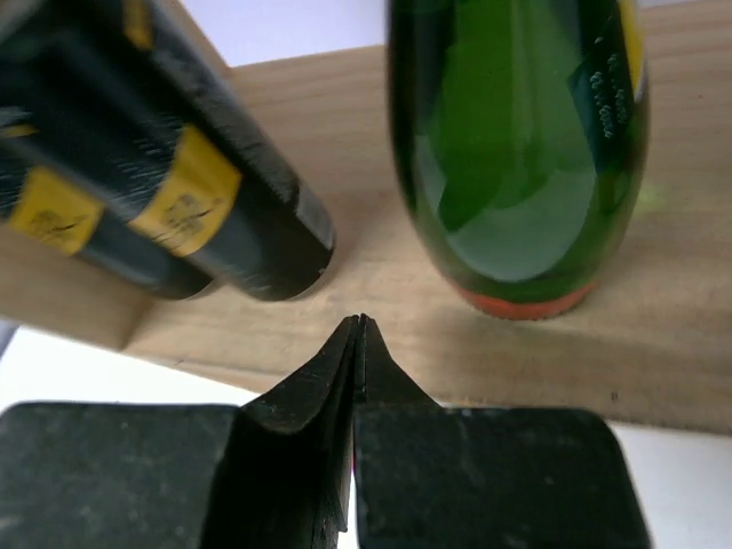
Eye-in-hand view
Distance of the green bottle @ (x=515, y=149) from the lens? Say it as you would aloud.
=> Four inches
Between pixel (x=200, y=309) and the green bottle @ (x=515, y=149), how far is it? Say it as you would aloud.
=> Seven inches
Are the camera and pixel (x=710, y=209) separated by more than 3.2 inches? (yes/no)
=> Yes
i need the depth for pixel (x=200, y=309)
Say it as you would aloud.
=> Nine inches
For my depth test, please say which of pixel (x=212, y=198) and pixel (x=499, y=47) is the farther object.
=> Pixel (x=212, y=198)
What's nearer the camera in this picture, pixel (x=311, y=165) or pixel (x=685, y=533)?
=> Pixel (x=311, y=165)
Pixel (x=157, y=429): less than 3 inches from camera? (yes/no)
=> Yes
